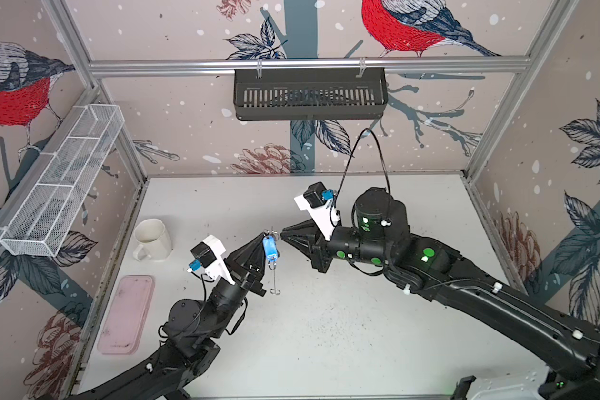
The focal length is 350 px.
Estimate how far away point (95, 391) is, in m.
0.482
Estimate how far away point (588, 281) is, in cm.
77.0
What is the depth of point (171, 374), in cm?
55.5
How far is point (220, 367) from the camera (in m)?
0.837
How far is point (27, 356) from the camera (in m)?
0.758
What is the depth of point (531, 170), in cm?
94.6
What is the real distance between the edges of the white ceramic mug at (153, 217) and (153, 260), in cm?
12.2
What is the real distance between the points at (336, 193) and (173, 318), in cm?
32.9
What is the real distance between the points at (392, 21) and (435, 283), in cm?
72.7
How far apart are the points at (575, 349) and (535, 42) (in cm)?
84.0
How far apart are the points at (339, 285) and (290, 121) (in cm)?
54.7
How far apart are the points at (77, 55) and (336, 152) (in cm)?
83.0
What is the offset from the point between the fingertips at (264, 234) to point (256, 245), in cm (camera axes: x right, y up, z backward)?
-1.3, -1.8, 1.6
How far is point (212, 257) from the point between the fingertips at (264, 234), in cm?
12.1
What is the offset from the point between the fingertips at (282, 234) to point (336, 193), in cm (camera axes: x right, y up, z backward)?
8.8, 7.4, 10.0
